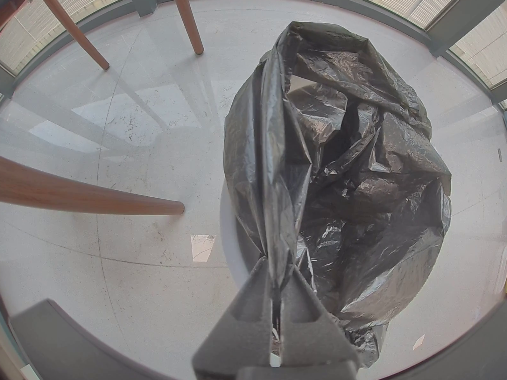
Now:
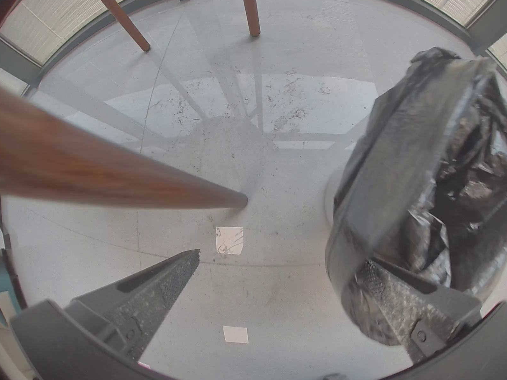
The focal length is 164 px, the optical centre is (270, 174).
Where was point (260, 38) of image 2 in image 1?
[203, 56]
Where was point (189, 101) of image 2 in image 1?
[138, 118]
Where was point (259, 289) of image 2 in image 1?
[202, 289]
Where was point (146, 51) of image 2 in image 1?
[105, 69]
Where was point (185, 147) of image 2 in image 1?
[134, 161]
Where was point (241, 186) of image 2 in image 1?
[179, 195]
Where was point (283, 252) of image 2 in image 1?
[220, 255]
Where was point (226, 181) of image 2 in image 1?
[167, 191]
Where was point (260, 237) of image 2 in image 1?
[198, 241]
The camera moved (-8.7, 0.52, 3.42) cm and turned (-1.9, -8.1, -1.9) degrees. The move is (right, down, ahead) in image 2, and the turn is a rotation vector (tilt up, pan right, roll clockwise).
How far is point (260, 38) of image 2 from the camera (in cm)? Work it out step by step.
Same point in image 1: (203, 56)
Lens distortion: too large to triangulate
Estimated depth ≈ 32.3 cm
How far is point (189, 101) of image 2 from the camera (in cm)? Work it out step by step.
Same point in image 1: (138, 118)
Lens distortion: too large to triangulate
Estimated depth ≈ 31.6 cm
